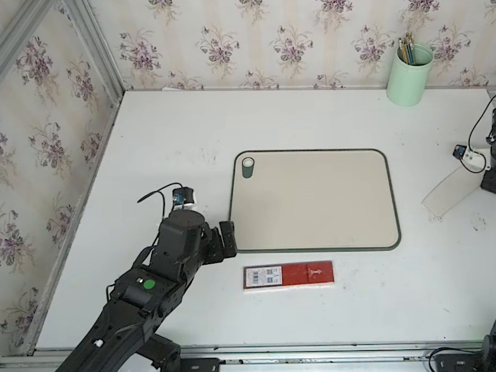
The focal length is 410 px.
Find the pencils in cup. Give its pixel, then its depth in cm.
(405, 50), 111.0 cm
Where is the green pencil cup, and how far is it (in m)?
(406, 85), 1.144 m
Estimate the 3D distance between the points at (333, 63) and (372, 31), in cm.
14.8
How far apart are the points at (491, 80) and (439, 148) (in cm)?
34.3
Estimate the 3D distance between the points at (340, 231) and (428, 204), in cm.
23.1
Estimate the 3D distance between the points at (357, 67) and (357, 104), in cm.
11.2
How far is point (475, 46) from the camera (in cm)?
116.7
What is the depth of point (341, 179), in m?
1.019
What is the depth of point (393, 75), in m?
1.160
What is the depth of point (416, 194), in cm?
99.7
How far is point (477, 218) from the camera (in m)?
0.963
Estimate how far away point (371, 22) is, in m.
1.114
